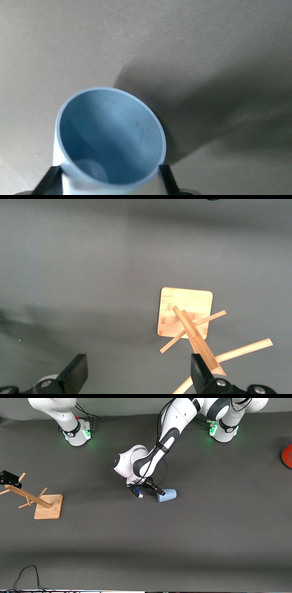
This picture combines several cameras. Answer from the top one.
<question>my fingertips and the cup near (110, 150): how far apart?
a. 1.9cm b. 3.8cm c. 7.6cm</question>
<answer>b. 3.8cm</answer>
